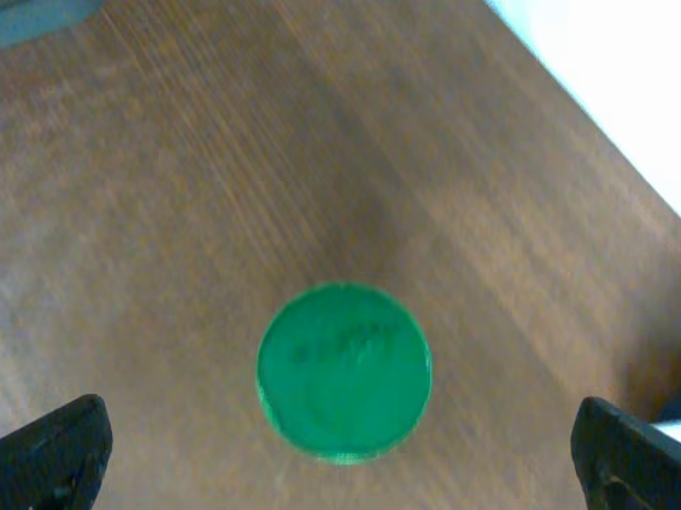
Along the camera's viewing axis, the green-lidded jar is 17.2 cm out.
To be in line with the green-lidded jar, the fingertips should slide 0.3 cm right.
